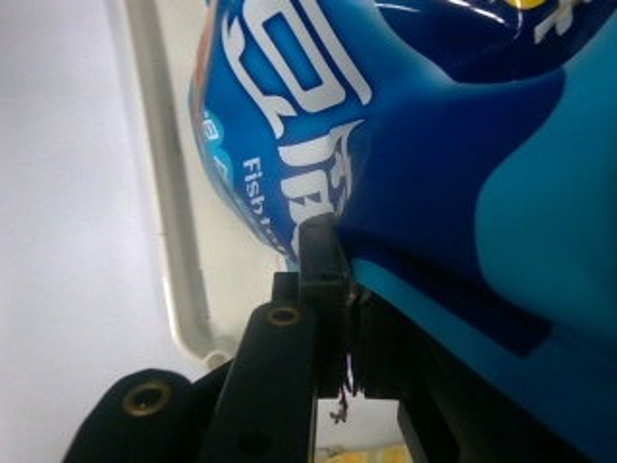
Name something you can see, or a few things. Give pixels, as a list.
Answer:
- bag (430,145)

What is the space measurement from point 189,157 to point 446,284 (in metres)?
0.253

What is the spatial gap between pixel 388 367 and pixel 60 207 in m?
0.280

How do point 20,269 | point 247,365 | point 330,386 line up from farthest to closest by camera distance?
point 20,269 > point 330,386 > point 247,365

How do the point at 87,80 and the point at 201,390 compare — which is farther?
the point at 87,80

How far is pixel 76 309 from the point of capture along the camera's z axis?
0.924ft

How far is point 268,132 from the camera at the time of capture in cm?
12.4

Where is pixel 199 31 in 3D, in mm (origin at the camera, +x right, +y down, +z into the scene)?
(-78, -143, 297)

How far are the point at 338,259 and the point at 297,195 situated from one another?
0.160ft

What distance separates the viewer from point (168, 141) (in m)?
0.291

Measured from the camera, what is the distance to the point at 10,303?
0.911ft

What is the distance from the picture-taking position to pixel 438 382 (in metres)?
0.066

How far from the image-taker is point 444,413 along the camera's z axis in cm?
6.3

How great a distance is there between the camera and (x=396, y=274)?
7.5 cm

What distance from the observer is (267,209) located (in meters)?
0.144

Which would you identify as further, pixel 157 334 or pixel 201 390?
pixel 157 334

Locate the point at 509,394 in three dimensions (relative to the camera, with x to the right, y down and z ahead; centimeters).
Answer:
(2.9, 2.3, 6.1)
